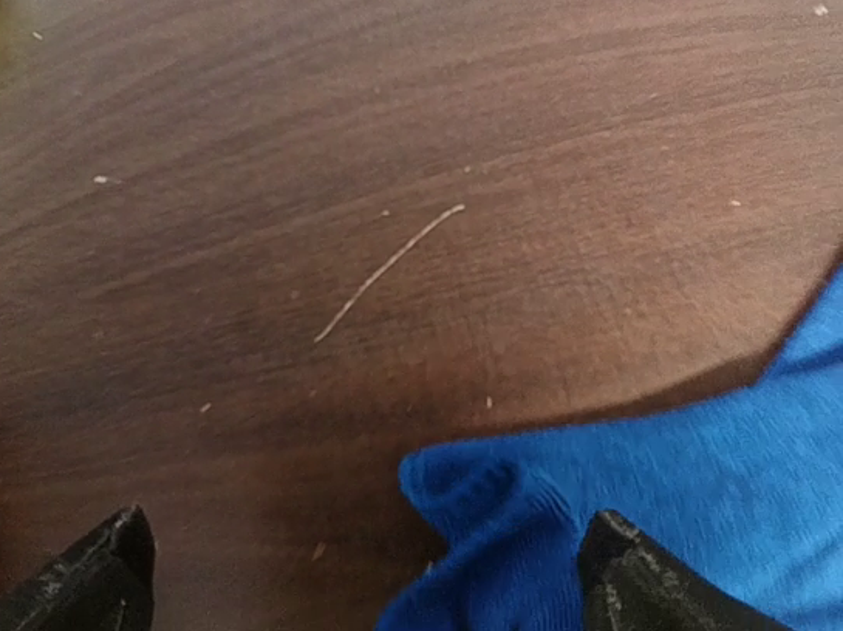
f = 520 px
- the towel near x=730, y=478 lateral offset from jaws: Right 3 inches
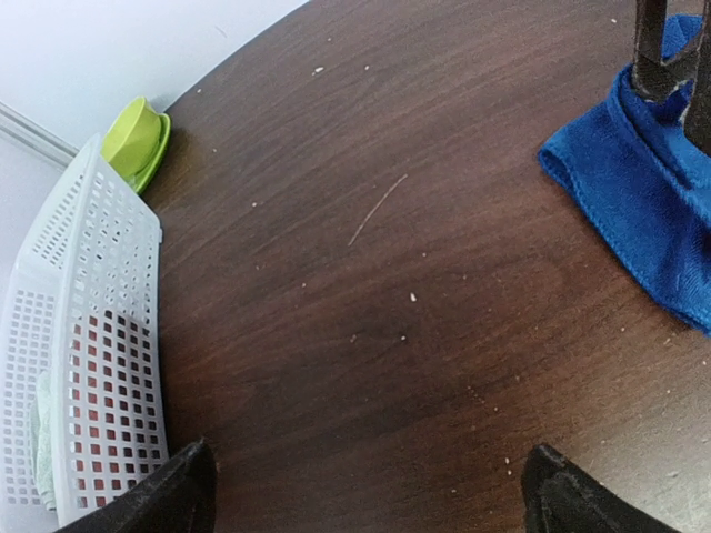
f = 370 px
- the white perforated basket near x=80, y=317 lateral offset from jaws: Left 7 inches
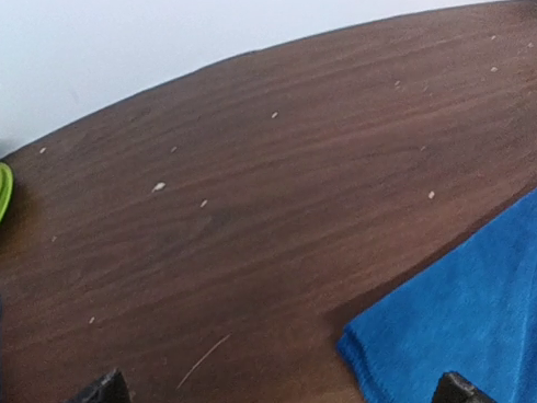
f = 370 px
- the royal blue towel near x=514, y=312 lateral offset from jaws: Right 7 inches
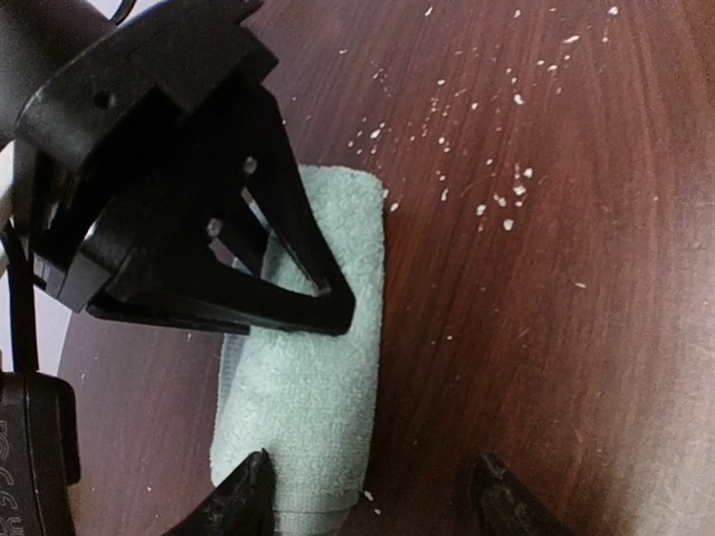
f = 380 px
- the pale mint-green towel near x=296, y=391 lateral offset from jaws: Left 1 inch
